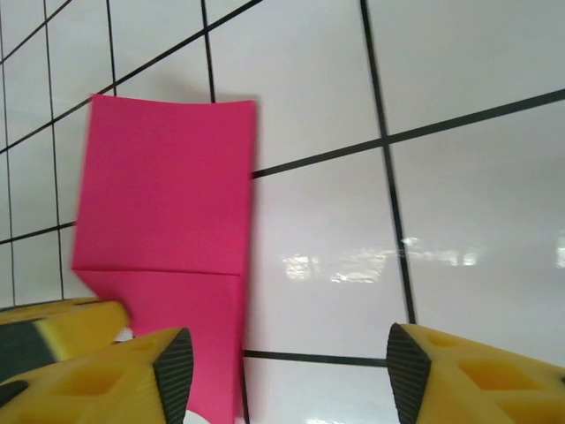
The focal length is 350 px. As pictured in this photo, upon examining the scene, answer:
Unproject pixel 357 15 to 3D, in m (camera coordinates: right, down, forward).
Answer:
(0.036, -0.097, 0.167)

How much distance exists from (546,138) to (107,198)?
0.218 m

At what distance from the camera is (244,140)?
0.651 ft

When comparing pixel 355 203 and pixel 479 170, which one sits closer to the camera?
pixel 479 170

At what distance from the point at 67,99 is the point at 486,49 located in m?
0.326

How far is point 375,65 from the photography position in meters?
0.162

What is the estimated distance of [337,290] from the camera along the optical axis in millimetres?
171

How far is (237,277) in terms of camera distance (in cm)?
19.5

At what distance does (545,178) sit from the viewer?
0.128 m

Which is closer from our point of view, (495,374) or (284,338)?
(495,374)

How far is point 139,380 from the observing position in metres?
0.065

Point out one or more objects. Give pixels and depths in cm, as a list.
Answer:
- paper [163, 194]: 20.7 cm

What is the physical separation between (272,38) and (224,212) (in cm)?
10.1

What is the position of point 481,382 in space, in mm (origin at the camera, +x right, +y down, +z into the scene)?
(41, 34, 71)

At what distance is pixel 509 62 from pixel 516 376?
0.122 metres

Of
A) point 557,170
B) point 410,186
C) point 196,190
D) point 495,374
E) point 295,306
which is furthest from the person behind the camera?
point 196,190

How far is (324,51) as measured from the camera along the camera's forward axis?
0.579 ft

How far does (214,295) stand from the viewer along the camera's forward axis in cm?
19.7
